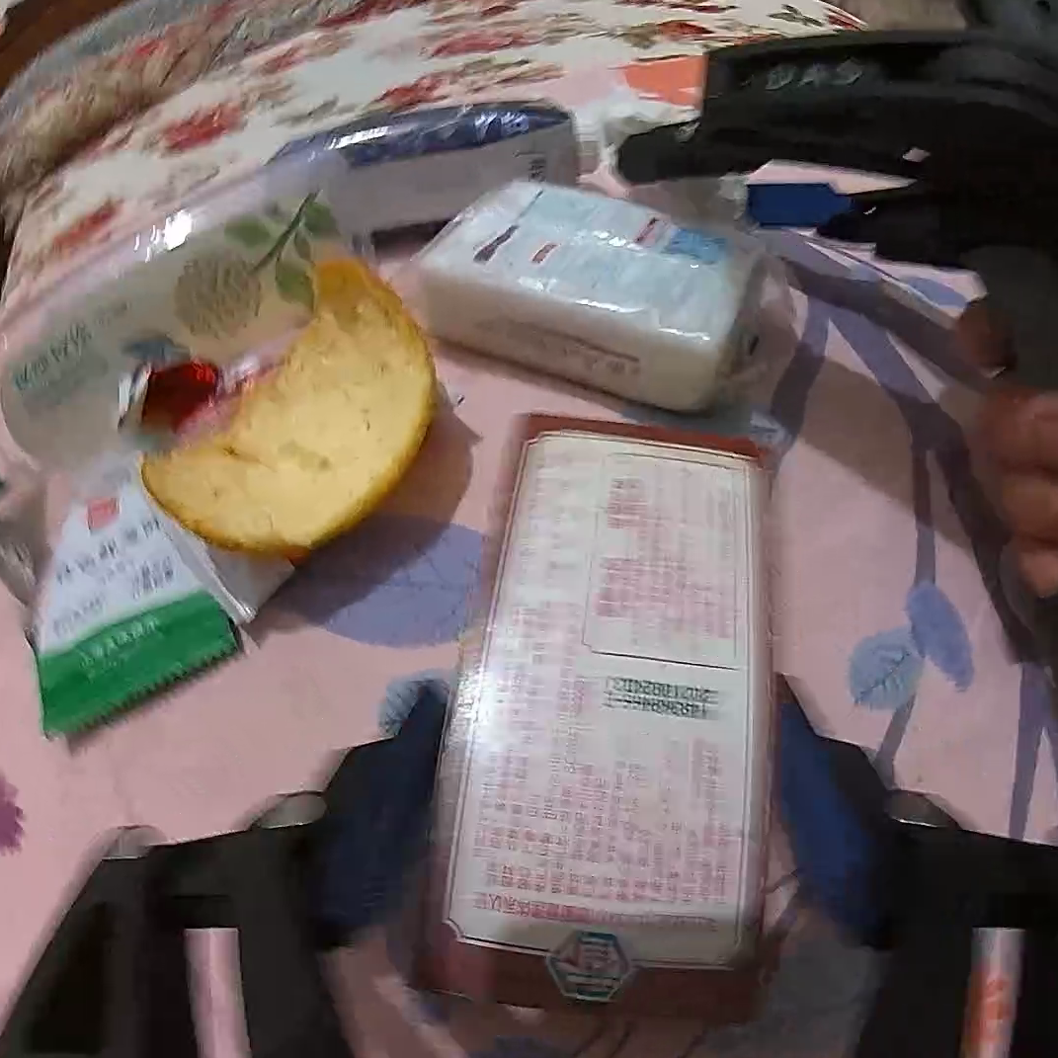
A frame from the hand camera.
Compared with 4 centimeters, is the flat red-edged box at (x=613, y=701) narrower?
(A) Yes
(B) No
(B)
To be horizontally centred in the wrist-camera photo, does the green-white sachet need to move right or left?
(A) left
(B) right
(B)
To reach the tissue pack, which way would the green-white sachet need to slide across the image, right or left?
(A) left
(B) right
(B)
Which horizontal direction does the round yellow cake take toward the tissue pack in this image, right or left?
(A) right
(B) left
(A)
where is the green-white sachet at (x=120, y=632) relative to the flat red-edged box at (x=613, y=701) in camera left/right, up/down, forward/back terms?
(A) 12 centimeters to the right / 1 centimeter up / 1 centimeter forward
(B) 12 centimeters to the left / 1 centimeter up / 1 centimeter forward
(B)
